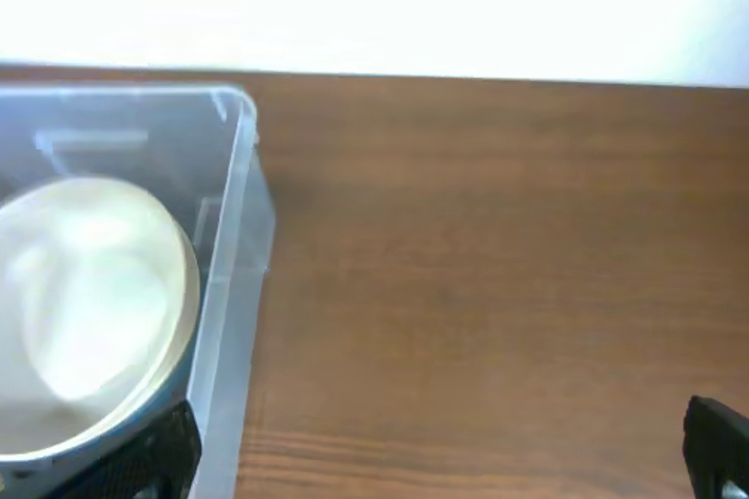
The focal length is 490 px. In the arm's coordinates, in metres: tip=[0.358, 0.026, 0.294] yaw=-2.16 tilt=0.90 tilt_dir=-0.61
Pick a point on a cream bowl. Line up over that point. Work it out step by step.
Cream bowl: pixel (67, 305)
Where the gripper would land: (419, 480)
Offset right in the image ≈ -0.294 m
Offset up in the image ≈ 0.126 m
Image right, in the arm's axes = (cos(yaw), sin(yaw)) = (cos(-2.16), sin(-2.16)) = (-0.556, -0.831)
Image up, in the arm's axes = (-sin(yaw), cos(yaw)) = (0.831, -0.556)
Move = offset right · image right + offset up · image up = -0.294 · (-0.556, -0.831) + 0.126 · (0.831, -0.556) = (0.268, 0.174) m
Goal = tip + move = (0.358, 0.026) + (0.268, 0.174) = (0.626, 0.200) m
Length of the move = √(0.268² + 0.174²) = 0.320 m
Lined up to begin with (within 0.02 m)? 0.320 ≥ 0.02, so no
